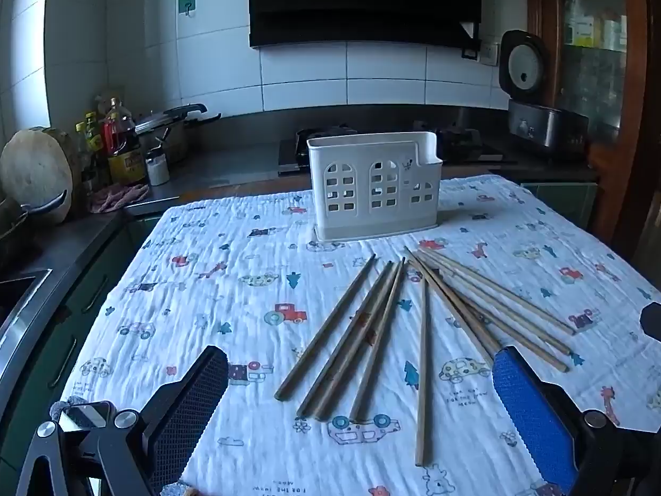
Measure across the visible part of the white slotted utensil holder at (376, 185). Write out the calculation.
True span ≈ 18.8 cm
Edge pixels: (313, 191), (439, 179)
Apparent span = √((439 − 313)² + (191 − 179)²) = 127 px
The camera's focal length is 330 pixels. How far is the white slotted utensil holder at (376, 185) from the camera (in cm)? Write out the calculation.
Distance = focal length × true span ÷ apparent span = 330 × 18.8 ÷ 127 = 48.9 cm
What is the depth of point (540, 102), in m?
1.175
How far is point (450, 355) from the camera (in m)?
0.295
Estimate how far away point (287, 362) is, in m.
0.292
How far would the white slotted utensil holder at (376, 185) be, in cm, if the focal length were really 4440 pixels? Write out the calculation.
Distance = focal length × true span ÷ apparent span = 4440 × 18.8 ÷ 127 = 657.3 cm
